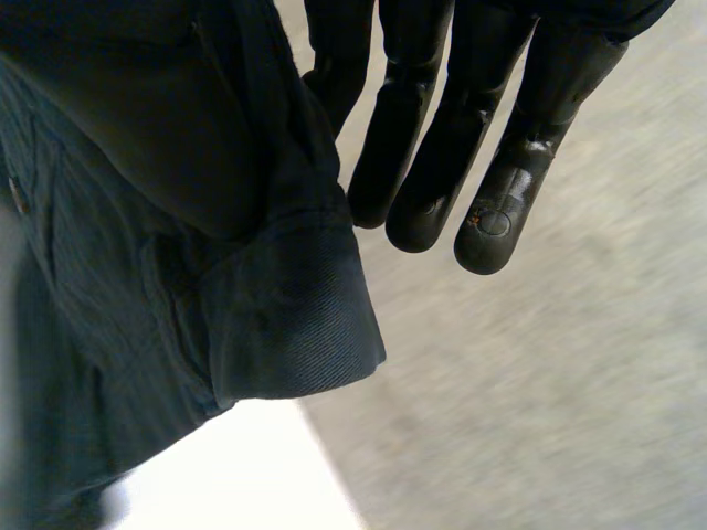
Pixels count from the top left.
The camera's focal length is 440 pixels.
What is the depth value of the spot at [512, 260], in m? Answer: 0.691 m
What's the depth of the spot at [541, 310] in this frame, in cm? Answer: 67.6 cm
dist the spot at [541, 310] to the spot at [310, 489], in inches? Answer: 17.2 in
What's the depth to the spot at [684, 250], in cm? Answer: 62.0 cm
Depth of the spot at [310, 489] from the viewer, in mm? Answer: 619 mm
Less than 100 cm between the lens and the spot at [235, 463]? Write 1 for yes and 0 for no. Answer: 1
